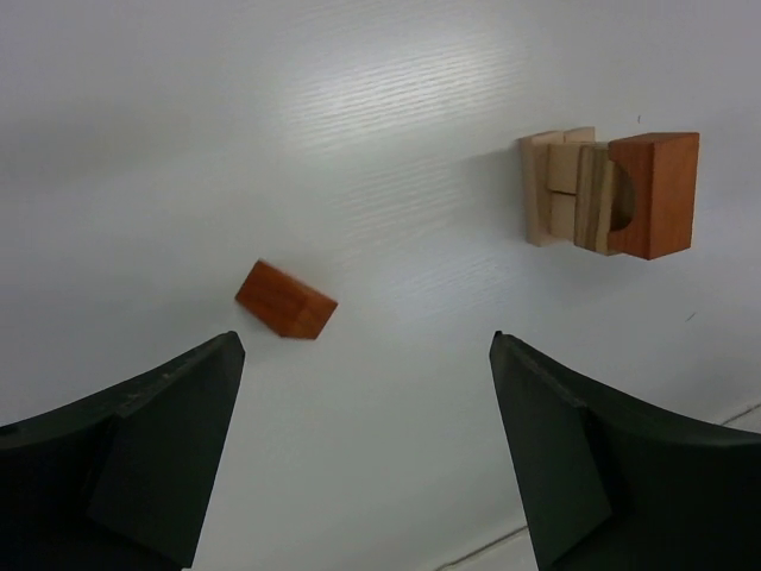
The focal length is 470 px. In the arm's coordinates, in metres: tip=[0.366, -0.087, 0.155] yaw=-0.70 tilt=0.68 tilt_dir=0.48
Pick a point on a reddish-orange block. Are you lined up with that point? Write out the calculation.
Reddish-orange block: at (294, 309)
Where the gripper would land if lowered straight down: (301, 259)
Gap right in the picture ≈ -0.009 m
Gap up in the picture ≈ -0.025 m
Picture right, in the arm's axes = (cos(yaw), sin(yaw)) = (cos(-0.70), sin(-0.70)) = (0.765, -0.644)
Picture up, in the arm's axes = (-sin(yaw), cos(yaw)) = (0.644, 0.765)
Move = gap right × picture right + gap up × picture up = -0.009 × (0.765, -0.644) + (-0.025) × (0.644, 0.765) = (-0.023, -0.013) m
Target = tip + move = (0.366, -0.087) + (-0.023, -0.013) = (0.343, -0.100) m
Distance to move = √((-0.023)² + (-0.013)²) = 0.026 m
Lined up (within 0.02 m)? 0.026 ≥ 0.02, so no
